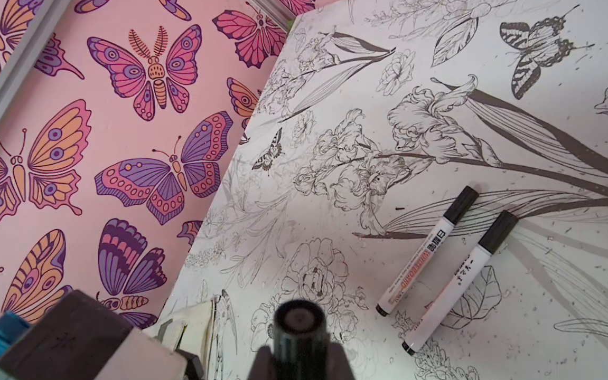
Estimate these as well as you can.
Query: Is the spot at pixel (332, 228) or the spot at pixel (544, 77) the nearer one?
Result: spot at pixel (544, 77)
Query: What's the distance from my viewpoint to the spot at pixel (399, 118)? I need it in centimeters. Digits only.
Result: 43.3
Query: Say how far the spot at pixel (498, 193) is from the spot at pixel (332, 228). I need it in centimeters. Digits only.
Result: 19.3
Query: how far away is the spot at pixel (299, 26) from the camera in this shot
I need it in centimeters. Digits only.
Result: 73.4
Query: ok so the spot at pixel (498, 193) and the spot at pixel (83, 312), which one is further away from the camera in this shot
Result: spot at pixel (498, 193)
Query: Can you tell how far the spot at pixel (21, 371) is from the camera? I need it in centimeters. Digits only.
Result: 9.8
